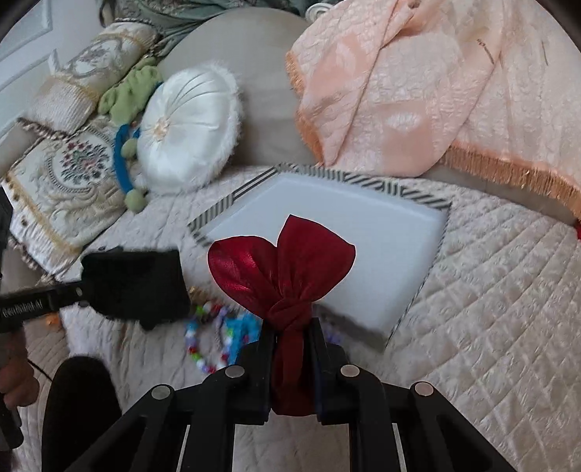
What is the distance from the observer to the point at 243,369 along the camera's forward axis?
0.072 metres

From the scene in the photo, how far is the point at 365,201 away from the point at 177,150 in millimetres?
448

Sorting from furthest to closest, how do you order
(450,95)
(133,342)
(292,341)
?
(450,95), (133,342), (292,341)

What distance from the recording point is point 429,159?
366 millimetres

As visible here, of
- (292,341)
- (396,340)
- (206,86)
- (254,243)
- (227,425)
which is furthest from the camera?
(206,86)

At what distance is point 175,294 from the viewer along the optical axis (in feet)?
0.535

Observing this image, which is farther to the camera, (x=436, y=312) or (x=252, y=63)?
(x=252, y=63)

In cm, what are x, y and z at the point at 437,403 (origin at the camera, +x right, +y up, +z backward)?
(4.6, -4.9, -4.9)

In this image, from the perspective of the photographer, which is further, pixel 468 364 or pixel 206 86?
pixel 206 86

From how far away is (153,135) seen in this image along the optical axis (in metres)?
0.559

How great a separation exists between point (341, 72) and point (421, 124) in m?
0.176

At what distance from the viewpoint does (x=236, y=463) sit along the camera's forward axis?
0.124 meters

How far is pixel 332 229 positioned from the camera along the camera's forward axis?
329 mm

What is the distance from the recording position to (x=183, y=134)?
50.5 cm

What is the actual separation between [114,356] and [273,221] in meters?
0.311

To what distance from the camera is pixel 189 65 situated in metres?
0.586

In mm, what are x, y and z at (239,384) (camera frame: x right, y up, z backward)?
(-17, -48, -66)

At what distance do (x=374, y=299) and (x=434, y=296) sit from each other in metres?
0.068

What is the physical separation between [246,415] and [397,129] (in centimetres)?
45.7

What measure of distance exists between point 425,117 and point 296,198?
275mm

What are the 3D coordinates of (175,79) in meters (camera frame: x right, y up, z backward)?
(-0.299, 0.434, -0.496)

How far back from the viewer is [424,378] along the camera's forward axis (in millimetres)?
155

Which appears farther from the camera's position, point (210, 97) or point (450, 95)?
point (210, 97)
